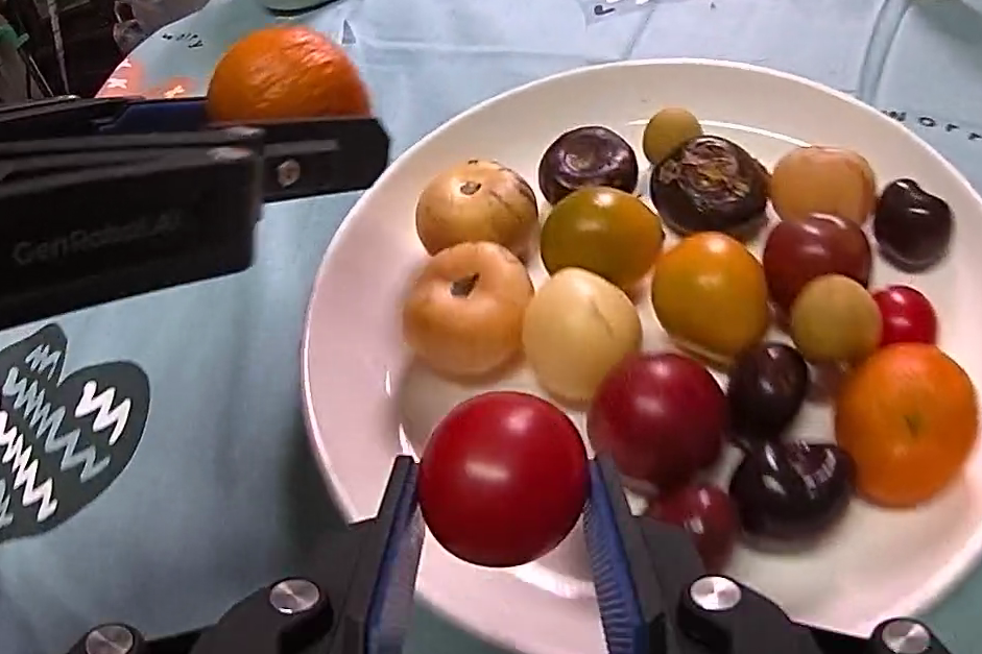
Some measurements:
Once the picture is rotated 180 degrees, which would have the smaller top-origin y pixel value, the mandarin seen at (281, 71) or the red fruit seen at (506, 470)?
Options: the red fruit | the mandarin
the red fruit
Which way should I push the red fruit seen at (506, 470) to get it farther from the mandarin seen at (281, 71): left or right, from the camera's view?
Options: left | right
right
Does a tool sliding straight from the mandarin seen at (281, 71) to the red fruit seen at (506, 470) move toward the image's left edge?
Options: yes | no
no
